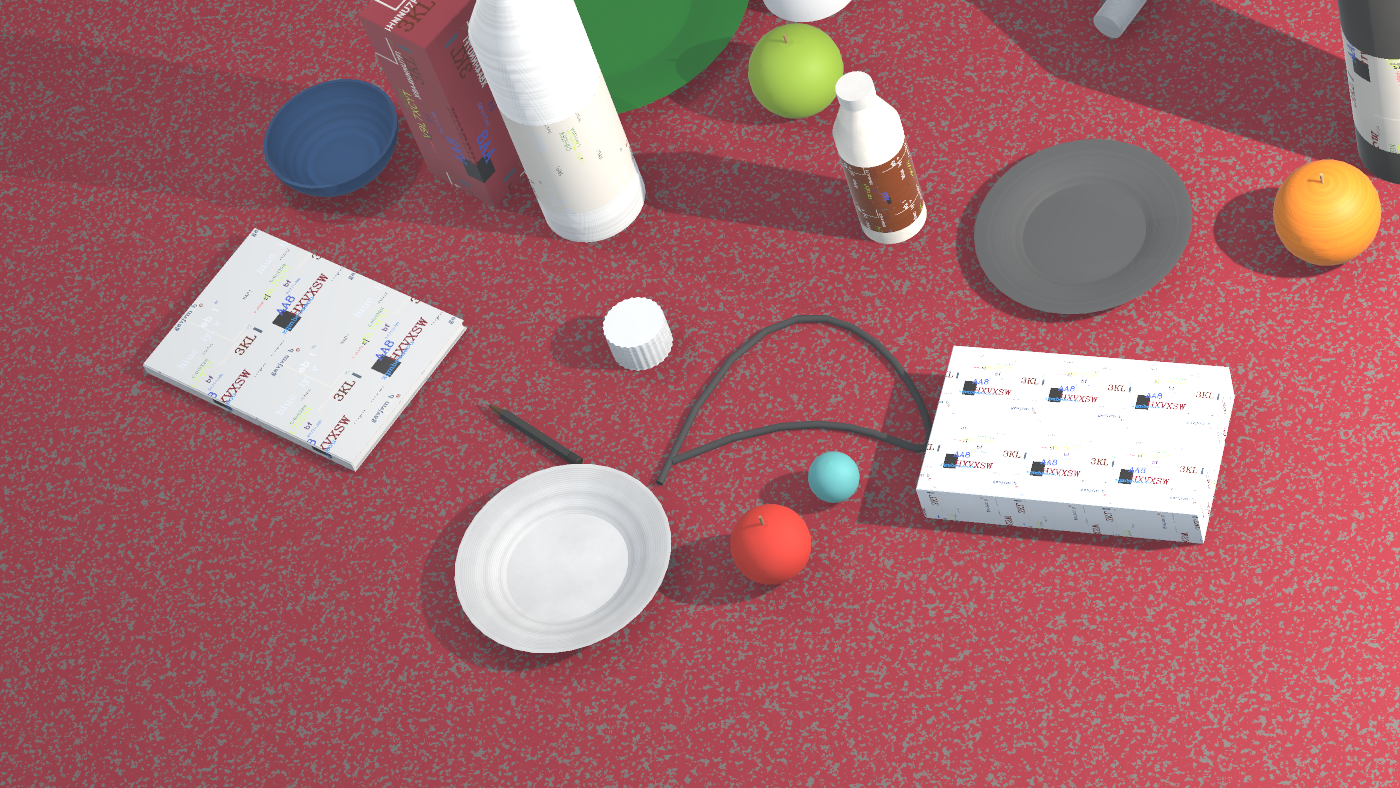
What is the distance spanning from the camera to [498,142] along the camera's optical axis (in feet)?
10.206

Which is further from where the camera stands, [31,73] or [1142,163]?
[31,73]

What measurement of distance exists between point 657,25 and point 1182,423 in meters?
0.664

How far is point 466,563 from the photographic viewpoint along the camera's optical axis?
2920 millimetres

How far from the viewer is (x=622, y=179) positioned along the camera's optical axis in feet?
10.058

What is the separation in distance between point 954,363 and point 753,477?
0.598 ft

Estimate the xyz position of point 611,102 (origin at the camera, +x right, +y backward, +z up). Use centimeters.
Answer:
(-7.2, -302.6, 23.7)

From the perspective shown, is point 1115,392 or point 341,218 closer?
point 1115,392

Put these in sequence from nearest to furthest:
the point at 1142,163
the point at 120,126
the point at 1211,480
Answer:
the point at 1211,480
the point at 1142,163
the point at 120,126

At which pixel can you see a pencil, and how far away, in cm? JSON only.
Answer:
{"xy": [536, 435], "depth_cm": 298.6}

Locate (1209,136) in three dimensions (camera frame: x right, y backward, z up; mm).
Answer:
(412, -3017, 208)

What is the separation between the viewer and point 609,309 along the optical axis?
3055mm

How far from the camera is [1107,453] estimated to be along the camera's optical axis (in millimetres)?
2812

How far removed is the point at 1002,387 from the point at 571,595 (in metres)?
0.371

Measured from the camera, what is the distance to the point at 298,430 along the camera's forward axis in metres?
3.041

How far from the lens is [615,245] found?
121.75 inches

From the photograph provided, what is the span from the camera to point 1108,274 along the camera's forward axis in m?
2.955

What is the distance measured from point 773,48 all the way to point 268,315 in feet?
1.566

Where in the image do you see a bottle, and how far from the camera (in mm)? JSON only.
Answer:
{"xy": [877, 162], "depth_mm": 2944}
